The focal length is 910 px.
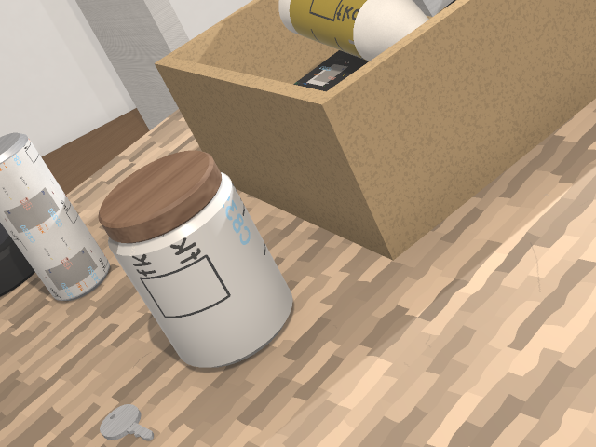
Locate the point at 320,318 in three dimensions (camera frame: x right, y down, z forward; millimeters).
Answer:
(14, 60, 576)

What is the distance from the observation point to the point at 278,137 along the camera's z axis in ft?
2.059

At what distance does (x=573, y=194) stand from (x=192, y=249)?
0.788ft

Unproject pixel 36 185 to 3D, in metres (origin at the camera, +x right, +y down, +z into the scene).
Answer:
(-0.198, -0.029, 0.692)

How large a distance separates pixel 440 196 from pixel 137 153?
1.436ft

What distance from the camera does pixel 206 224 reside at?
52.8 cm

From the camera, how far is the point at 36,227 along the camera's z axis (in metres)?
0.699

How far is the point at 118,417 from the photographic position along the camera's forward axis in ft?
1.884

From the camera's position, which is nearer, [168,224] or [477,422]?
[477,422]

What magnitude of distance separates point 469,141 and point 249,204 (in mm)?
213

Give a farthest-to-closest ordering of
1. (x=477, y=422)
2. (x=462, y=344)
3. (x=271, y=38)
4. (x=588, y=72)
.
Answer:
(x=271, y=38) → (x=588, y=72) → (x=462, y=344) → (x=477, y=422)

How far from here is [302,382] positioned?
53.3cm

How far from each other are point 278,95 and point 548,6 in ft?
0.633

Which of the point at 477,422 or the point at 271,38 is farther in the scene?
the point at 271,38

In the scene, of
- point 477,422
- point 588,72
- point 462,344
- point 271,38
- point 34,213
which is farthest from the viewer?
point 271,38

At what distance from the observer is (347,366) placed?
527 millimetres

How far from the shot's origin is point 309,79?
2.385 ft

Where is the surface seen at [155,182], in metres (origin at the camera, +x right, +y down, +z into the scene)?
(-0.087, -0.025, 0.555)

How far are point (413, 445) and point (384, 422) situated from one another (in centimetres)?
2.6

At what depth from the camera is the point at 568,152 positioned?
2.016ft

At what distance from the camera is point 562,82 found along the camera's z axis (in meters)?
0.636

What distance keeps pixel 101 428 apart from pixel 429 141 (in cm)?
27.6

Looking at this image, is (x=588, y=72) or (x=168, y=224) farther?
(x=588, y=72)
